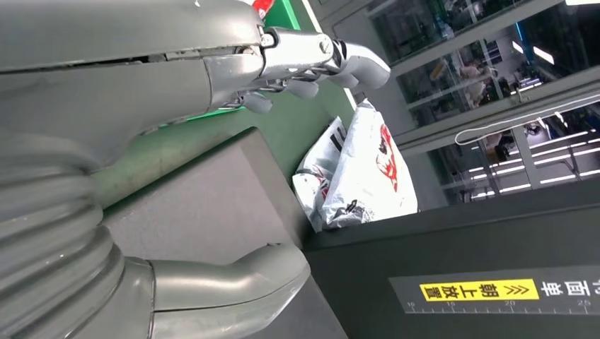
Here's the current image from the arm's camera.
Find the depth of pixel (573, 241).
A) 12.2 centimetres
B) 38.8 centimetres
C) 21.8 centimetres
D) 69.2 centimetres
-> C)
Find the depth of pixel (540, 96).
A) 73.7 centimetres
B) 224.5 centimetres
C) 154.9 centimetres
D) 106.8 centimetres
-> B)
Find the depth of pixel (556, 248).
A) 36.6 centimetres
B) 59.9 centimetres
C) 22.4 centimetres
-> C)
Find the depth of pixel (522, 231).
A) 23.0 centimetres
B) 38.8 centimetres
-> A)
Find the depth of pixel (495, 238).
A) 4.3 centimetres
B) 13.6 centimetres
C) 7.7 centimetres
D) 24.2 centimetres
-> D)
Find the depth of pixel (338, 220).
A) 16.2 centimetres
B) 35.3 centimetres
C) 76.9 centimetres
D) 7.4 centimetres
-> B)
